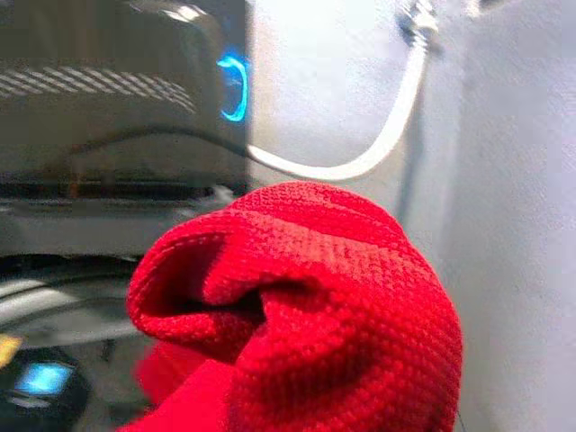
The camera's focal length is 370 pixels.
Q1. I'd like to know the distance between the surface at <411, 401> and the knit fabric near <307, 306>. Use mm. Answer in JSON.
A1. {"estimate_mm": 30}

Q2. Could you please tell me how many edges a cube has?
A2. Twelve edges

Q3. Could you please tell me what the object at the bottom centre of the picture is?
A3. It is a bunched-up piece of red textured fabric.

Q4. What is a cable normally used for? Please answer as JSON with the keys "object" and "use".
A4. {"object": "cable", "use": "carrying electrical power or signals between devices"}

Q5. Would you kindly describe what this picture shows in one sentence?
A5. A crumpled red textured cloth is in the foreground, with a dark machine bearing a glowing blue light on the left and a curved white cable against a pale wall behind it.

